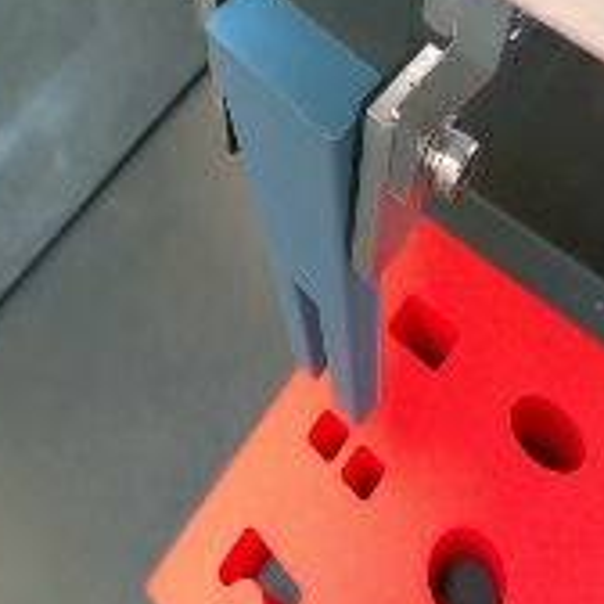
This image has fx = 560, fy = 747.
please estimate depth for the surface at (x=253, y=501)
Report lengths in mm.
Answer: Around 302 mm
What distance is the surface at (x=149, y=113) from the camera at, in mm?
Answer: Around 508 mm
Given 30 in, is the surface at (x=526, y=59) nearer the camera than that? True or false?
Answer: True
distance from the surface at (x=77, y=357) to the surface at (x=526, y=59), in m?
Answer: Around 0.348 m
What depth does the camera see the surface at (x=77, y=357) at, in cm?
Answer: Around 42.5 cm
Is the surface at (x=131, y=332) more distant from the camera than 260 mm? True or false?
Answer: True
